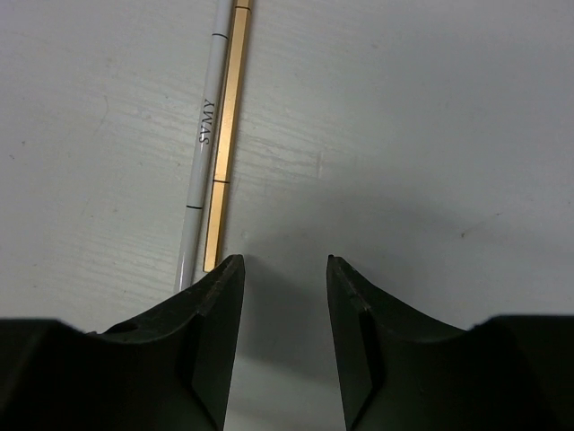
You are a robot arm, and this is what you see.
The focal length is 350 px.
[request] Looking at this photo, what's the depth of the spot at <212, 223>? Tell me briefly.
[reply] Approximately 15.1 centimeters.
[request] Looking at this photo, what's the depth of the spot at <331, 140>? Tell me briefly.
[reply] Approximately 15.3 centimeters.
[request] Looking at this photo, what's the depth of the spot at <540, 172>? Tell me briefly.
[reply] Approximately 15.1 centimeters.
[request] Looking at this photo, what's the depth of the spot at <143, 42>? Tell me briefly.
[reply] Approximately 15.3 centimeters.
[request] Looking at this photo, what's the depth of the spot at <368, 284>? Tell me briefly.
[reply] Approximately 10.8 centimeters.
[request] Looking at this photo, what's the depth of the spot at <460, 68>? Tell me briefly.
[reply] Approximately 15.0 centimeters.
